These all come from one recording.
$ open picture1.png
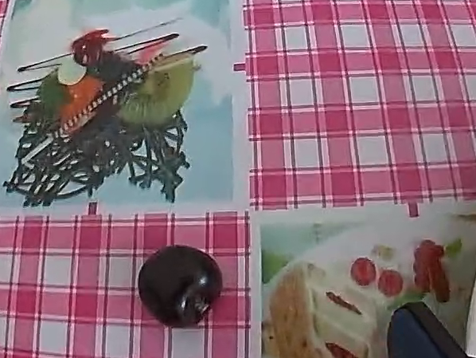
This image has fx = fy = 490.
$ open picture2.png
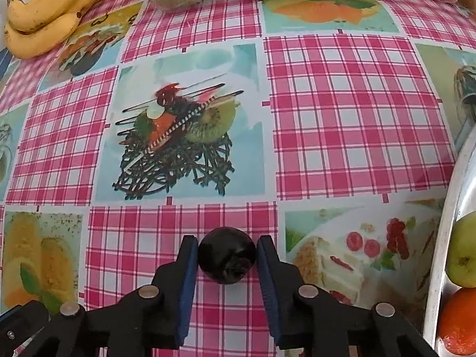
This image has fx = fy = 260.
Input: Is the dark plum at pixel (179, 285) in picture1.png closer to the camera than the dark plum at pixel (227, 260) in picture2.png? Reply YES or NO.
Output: NO
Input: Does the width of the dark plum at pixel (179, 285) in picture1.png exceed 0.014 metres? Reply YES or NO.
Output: YES
